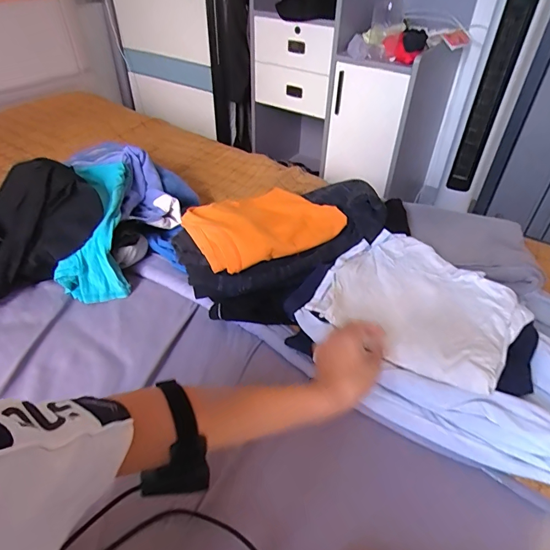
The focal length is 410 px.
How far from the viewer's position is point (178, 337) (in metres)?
0.706

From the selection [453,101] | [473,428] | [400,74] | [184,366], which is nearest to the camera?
[473,428]

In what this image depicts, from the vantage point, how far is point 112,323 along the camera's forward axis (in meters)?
0.717

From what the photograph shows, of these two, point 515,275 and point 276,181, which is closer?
point 515,275

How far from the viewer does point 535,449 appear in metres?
0.502

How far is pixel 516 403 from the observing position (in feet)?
1.745

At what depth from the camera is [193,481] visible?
42.4 cm

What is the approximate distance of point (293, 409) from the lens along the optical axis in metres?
0.452

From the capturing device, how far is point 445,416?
55.4 cm

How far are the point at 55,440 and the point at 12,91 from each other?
6.093 ft

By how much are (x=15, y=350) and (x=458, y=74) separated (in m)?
1.790

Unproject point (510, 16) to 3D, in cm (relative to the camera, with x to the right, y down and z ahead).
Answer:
(74.7, -82.2, 129.3)

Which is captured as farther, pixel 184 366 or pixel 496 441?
pixel 184 366

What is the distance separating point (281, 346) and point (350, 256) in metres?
0.210

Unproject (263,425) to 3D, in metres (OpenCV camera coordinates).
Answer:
(-0.013, 0.163, 0.442)

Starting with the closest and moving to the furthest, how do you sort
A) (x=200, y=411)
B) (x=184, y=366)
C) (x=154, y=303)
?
(x=200, y=411) → (x=184, y=366) → (x=154, y=303)

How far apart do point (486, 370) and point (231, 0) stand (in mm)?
1945

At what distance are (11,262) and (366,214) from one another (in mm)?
657

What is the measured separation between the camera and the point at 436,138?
1780 millimetres

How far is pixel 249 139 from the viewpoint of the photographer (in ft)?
6.914

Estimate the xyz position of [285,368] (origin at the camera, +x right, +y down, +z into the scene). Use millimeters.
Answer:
(17, 151, 653)

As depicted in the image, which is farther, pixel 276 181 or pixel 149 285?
pixel 276 181

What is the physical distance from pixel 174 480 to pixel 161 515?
4.57 inches
